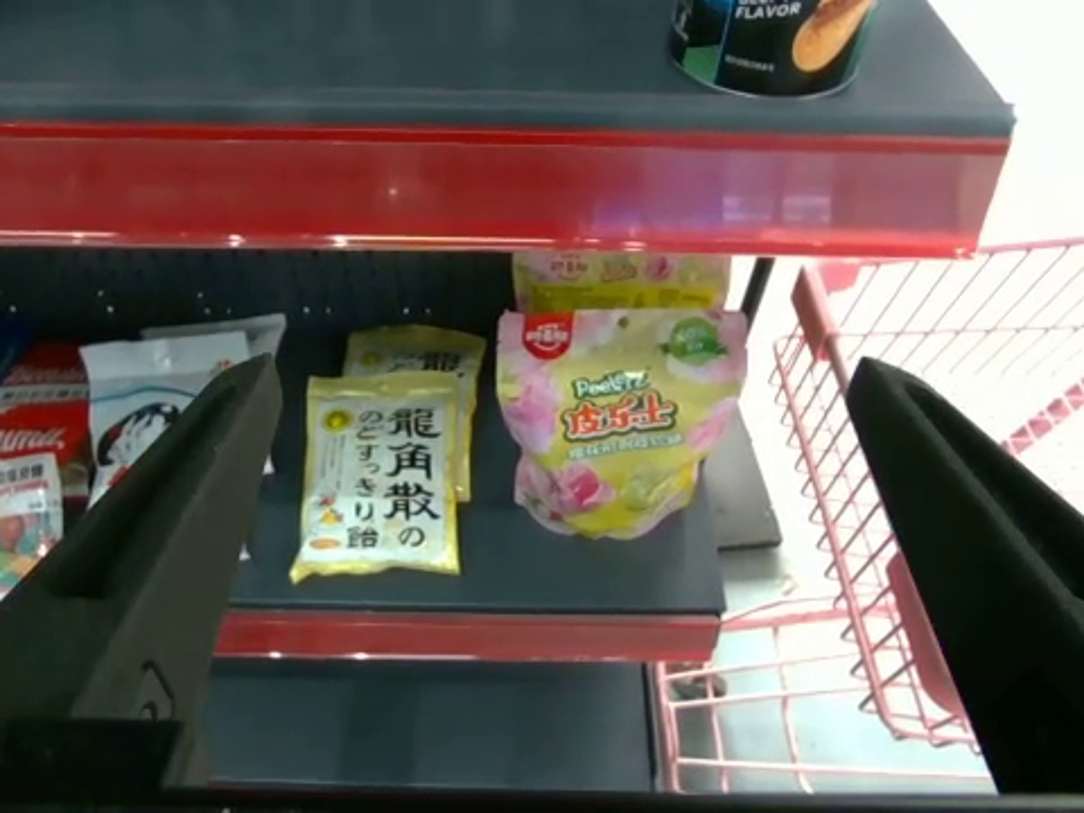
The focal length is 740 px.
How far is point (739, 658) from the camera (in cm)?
100.2
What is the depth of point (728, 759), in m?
0.921
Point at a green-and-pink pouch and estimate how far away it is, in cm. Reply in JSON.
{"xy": [624, 418], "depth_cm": 52.9}
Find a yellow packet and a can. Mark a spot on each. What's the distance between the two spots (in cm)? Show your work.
Yellow packet: pixel (376, 479), depth ≈ 61.7 cm
Can: pixel (775, 35), depth ≈ 22.9 cm
Difference across the image ≈ 25.7 cm
Depth difference = 61.7 - 22.9 = 38.8 cm
Total distance = √(difference across the image² + depth difference²) = √(25.7² + 38.8²) = 46.5 cm
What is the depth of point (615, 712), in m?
0.920
